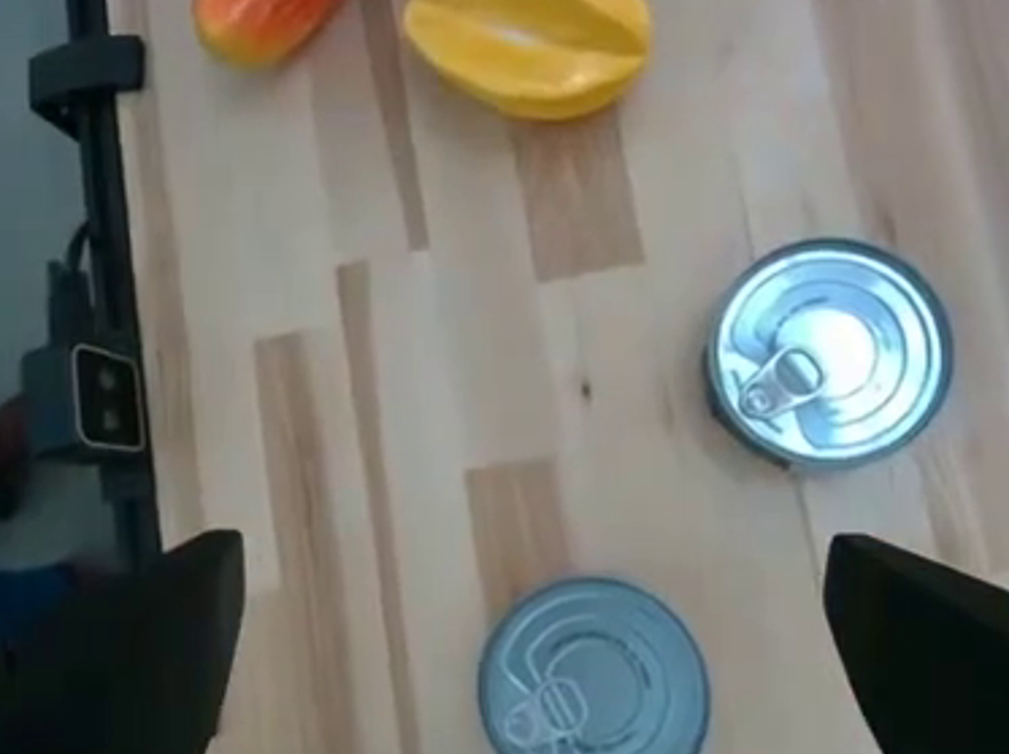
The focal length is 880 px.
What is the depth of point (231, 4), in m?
0.361
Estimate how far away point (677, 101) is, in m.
0.375
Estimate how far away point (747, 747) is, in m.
0.339
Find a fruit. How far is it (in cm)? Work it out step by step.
Pixel: (528, 22)
Edge pixels: (404, 22), (650, 22)
Size in pixels = 650 - 404 = 246 px
Physical size ≈ 9.9 cm
Distance = focal length * physical size / size in pixels = 880 * 9.9 / 246 = 35.4 cm
